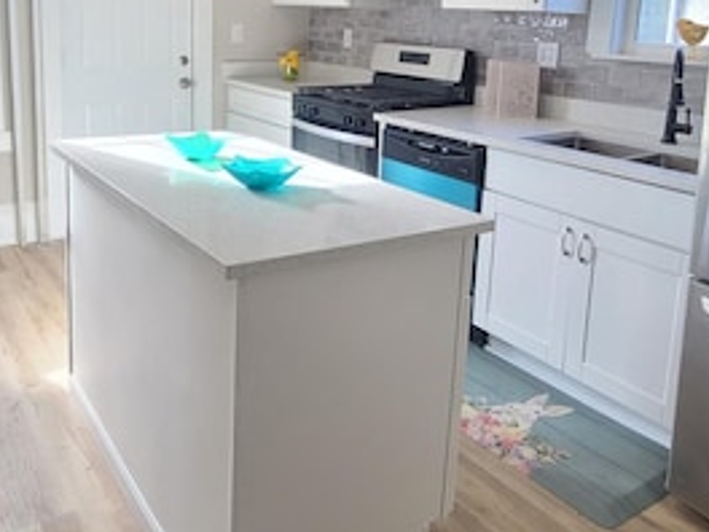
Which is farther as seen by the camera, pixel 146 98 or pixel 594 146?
pixel 146 98

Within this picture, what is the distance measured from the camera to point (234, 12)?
14.1 feet

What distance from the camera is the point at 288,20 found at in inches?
178

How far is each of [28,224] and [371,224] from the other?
3.04 metres

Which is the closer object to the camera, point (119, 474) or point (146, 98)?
point (119, 474)

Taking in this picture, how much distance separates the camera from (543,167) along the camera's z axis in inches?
99.7

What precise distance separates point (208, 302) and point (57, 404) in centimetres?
131

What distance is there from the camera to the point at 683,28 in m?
2.47

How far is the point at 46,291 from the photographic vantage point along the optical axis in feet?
11.2

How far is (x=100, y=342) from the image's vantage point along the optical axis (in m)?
2.23

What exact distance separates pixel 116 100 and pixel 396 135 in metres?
1.84

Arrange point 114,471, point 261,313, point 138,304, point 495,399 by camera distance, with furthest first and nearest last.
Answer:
point 495,399 → point 114,471 → point 138,304 → point 261,313

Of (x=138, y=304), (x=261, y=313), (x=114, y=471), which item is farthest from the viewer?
(x=114, y=471)

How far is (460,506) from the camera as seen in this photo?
217 centimetres

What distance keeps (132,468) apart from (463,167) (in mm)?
1553

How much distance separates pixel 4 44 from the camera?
3.59 metres

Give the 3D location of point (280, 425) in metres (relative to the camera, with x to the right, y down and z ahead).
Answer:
(-0.15, 0.30, 1.52)

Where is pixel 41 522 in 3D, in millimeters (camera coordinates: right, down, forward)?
(-817, 644, 2023)

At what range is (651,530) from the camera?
6.97ft

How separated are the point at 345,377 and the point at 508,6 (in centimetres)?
198

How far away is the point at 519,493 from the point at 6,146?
3057 millimetres

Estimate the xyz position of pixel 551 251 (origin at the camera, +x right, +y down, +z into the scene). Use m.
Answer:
(0.68, -0.07, 2.59)
